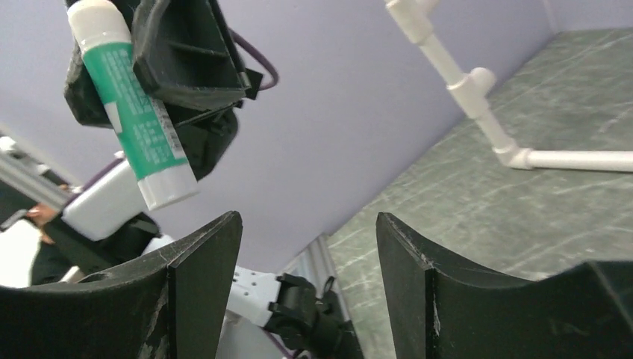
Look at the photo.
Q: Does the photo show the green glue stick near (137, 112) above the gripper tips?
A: yes
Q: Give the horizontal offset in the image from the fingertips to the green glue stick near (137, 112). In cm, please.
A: 5.9 centimetres left
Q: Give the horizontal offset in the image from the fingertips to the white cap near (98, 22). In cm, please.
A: 7.2 centimetres left
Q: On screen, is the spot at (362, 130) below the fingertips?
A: no
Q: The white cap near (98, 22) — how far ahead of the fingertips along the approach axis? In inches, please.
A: 1.2 inches
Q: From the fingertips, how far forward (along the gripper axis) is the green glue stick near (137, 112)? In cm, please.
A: 0.8 centimetres
